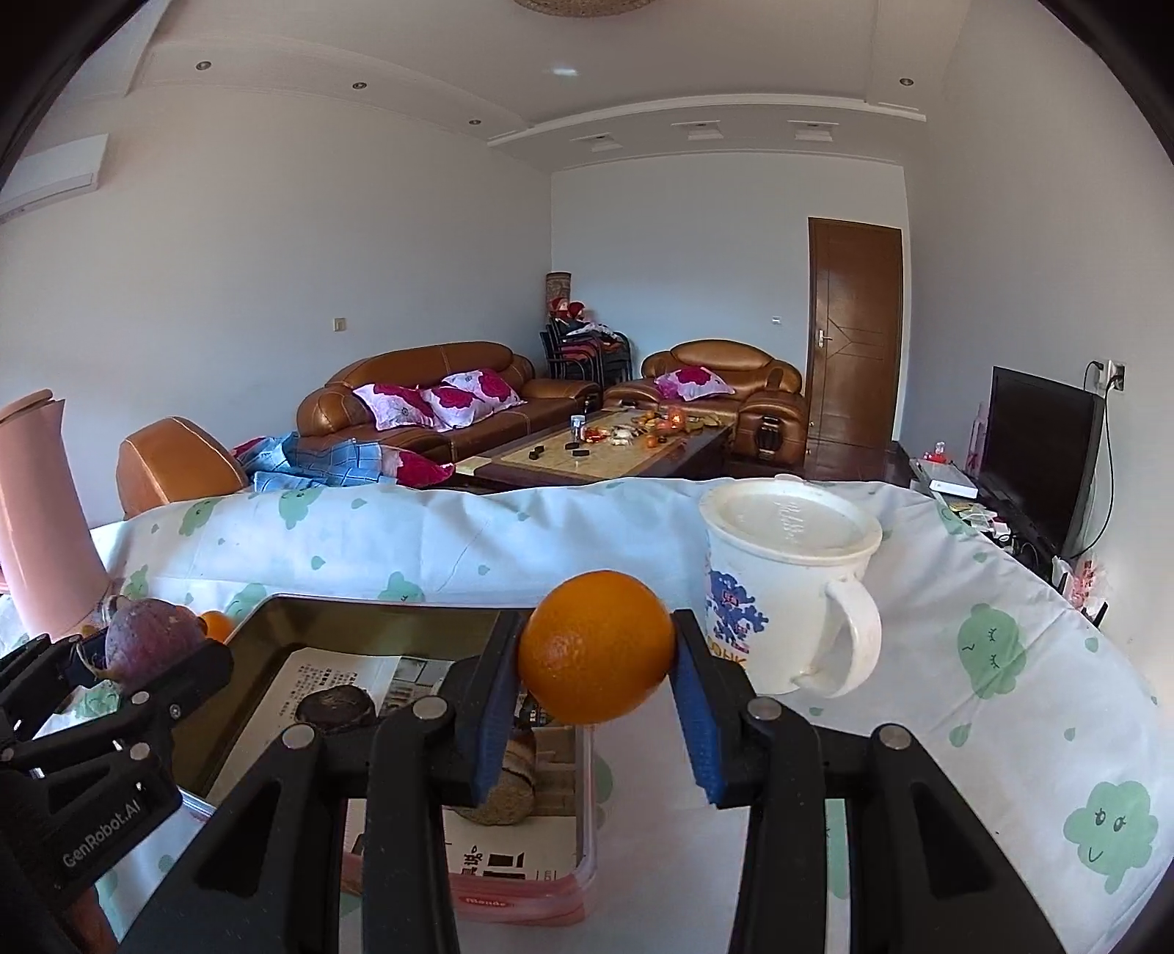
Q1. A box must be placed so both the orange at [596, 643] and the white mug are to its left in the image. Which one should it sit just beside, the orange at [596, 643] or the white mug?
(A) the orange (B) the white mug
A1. B

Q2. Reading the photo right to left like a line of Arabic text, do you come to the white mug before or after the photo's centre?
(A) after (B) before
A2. B

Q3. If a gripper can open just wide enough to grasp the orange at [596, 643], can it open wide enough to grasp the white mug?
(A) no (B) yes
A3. A

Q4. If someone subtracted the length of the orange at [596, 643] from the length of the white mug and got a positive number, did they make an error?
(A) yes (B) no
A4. B

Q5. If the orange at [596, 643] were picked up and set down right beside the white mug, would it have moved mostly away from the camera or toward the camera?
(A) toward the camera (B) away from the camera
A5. B

